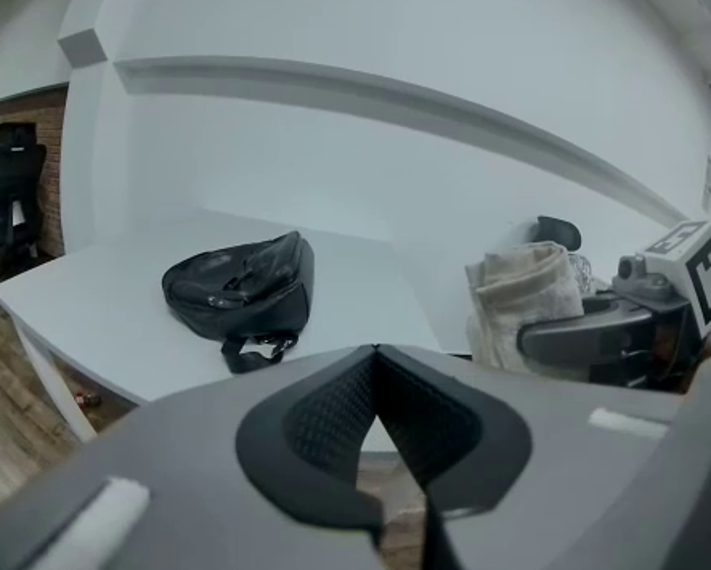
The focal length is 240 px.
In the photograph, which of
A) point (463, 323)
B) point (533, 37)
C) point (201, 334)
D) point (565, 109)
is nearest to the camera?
point (201, 334)

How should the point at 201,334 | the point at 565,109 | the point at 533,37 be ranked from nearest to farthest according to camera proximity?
the point at 201,334 → the point at 533,37 → the point at 565,109

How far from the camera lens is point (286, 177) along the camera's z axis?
1.066 m

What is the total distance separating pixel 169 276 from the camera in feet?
1.541

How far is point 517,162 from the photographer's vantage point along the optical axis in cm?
100.7

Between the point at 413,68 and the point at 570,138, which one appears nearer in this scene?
the point at 413,68

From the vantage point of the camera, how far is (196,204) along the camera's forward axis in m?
1.122

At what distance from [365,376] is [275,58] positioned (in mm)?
1170

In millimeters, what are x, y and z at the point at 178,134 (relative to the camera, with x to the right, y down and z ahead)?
(-946, -725, 961)

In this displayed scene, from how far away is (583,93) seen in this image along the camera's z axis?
68.3 centimetres

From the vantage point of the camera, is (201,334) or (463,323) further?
(463,323)

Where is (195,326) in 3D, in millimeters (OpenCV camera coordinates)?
(-283, 83, 403)

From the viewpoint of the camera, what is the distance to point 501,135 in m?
0.950

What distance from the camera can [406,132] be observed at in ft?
3.177

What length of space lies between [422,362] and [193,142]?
56.52 inches

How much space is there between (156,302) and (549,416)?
61.5 cm

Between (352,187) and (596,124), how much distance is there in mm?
1418

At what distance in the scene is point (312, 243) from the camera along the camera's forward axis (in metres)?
0.985

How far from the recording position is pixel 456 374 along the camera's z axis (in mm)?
78

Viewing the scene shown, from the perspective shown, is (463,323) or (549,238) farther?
(463,323)

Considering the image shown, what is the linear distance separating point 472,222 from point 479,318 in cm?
115.0

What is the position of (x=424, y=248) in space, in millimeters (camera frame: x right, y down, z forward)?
(360, -187, 1221)

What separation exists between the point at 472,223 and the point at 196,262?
1.210 metres
